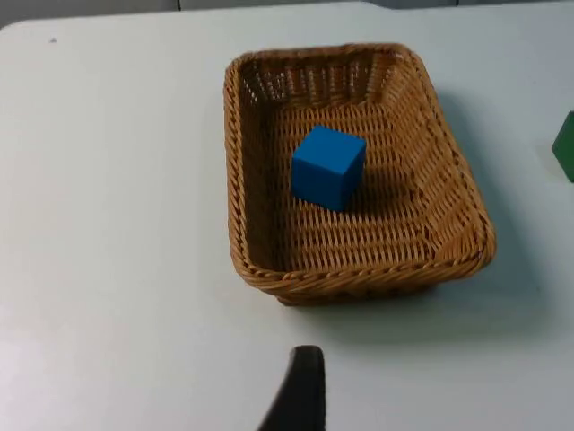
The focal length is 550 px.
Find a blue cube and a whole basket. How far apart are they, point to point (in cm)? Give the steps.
Blue cube: pixel (328, 166), depth: about 47.2 cm
Whole basket: pixel (448, 233), depth: about 46.1 cm
Gap in the image plane: about 11.5 cm
Depth gap = 47.2 - 46.1 = 1.1 cm
Straight-line distance = sqrt(gap in the image plane^2 + depth gap^2) = sqrt(11.5^2 + 1.1^2) = 11.6 cm
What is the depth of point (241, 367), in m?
0.42
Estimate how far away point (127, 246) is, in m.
0.50
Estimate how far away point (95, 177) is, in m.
0.56
